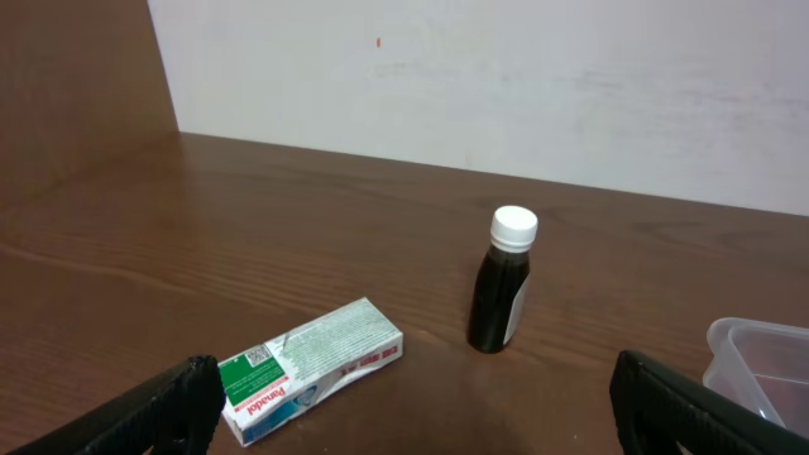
**Question:** From the jaws, how far left or right is the bottle near (501, 293)?
[a] 2.6 inches to the left
[b] 2.6 inches to the right
**Answer:** [b] 2.6 inches to the right

**Question:** If we only count the gripper's forward direction, how far is the bottle near (501, 293) from the fingertips?
[a] 6.7 inches
[b] 12.3 inches
[c] 22.7 inches
**Answer:** [a] 6.7 inches

